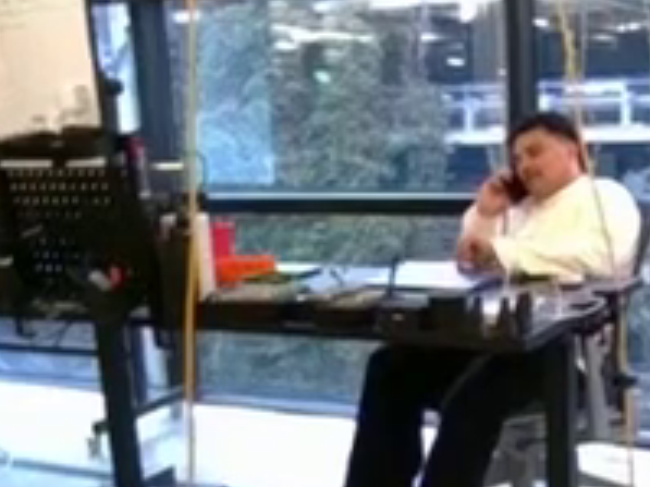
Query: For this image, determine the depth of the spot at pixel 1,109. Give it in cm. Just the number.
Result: 445.3
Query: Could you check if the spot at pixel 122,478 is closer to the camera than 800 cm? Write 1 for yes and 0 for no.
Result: 1
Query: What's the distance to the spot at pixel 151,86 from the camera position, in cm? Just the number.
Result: 421.7
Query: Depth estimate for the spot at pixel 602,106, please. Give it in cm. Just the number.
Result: 347.4
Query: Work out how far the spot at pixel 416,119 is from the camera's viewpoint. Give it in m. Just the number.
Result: 3.782
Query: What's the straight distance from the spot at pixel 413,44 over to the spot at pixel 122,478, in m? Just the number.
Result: 1.734
